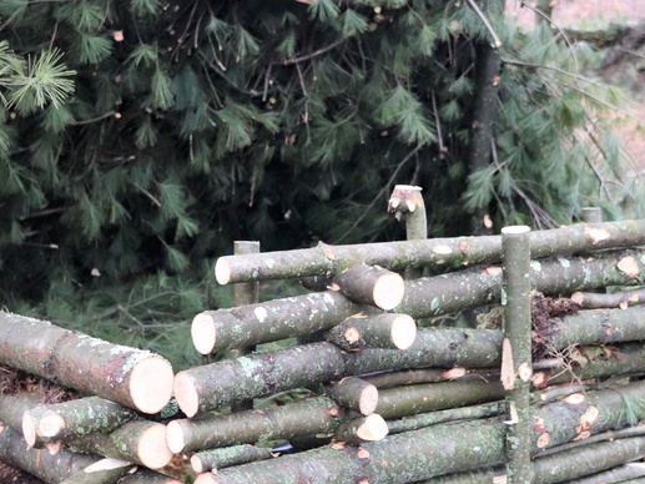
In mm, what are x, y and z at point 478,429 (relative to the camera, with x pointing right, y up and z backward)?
(487, -584, -3182)

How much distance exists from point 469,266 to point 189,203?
2390 millimetres

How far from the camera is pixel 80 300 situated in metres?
5.33

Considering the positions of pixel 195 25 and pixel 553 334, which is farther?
pixel 195 25

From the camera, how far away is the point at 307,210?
6.06m

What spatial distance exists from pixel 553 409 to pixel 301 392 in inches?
60.0

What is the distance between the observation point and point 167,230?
566 cm

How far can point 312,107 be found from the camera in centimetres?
516

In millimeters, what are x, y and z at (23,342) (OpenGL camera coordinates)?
(-873, -291, -3007)

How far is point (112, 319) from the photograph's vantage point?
203 inches

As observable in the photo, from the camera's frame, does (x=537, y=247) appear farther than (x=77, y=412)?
Yes

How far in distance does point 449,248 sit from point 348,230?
268 centimetres

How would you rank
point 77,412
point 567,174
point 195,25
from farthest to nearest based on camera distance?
point 567,174 > point 195,25 > point 77,412

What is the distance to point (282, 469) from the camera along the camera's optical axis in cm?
278

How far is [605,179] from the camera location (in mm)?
5950

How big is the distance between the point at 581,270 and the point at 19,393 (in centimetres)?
184

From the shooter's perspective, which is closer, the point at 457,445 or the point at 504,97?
the point at 457,445

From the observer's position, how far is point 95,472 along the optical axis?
2.70 m

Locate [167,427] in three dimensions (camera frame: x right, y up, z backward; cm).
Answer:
(-39, -47, -261)

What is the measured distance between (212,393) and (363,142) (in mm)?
3130

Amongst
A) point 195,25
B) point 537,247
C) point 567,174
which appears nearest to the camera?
point 537,247

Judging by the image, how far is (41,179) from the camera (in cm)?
489

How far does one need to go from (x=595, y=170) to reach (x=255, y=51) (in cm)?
208
